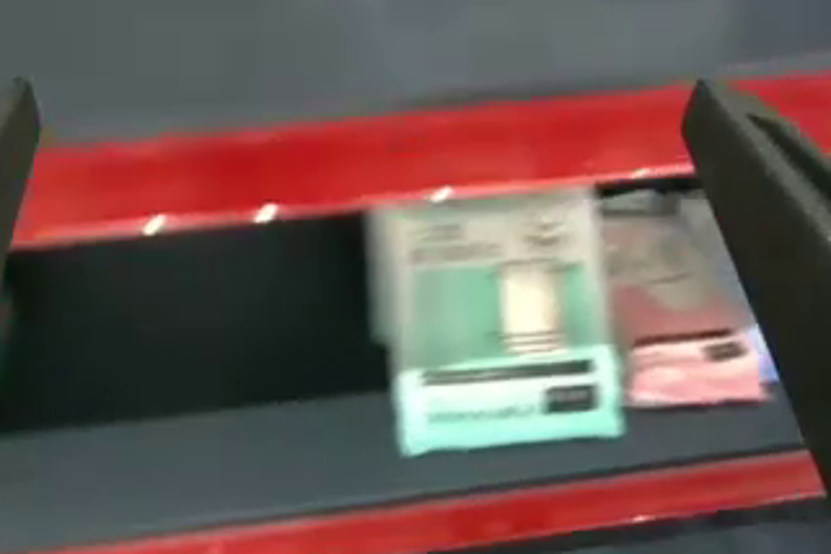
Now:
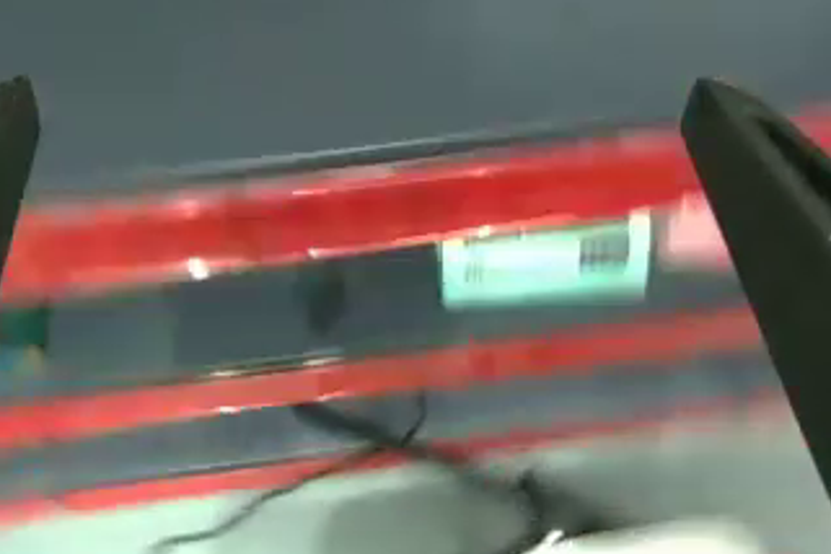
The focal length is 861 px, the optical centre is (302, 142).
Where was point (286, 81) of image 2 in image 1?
[188, 63]
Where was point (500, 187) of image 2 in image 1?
[386, 144]
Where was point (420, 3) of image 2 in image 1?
[318, 12]
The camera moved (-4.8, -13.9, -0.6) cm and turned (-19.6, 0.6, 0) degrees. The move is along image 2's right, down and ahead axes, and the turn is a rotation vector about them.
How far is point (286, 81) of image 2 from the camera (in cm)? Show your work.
Match in image 1: (188, 63)
Lens distortion: small
Without the rotation = (188, 63) rotated by (19.6, -0.6, 0) degrees = (167, -257)
Parallax in y = -257 - 81 = -338 px
Pixels from centre = -257 - 142 = -399 px
Depth = (focal length × move down - pixels from centre × move ahead) / parallax = (861 × (-13.9) - (-399) × (-0.6)) / (-338) = (-11967.9 - 239.4) / (-338) = -12207.3 / (-338) = 36.1 cm
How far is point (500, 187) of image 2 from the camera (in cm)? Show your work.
Match in image 1: (386, 144)
Lens distortion: small
Without the rotation = (386, 144) rotated by (19.6, -0.6, 0) degrees = (382, -162)
Parallax in y = -162 - 187 = -349 px
Pixels from centre = -162 - 142 = -304 px
Depth = (focal length × move down - pixels from centre × move ahead) / parallax = (861 × (-13.9) - (-304) × (-0.6)) / (-349) = (-11967.9 - 182.4) / (-349) = -12150.3 / (-349) = 34.8 cm
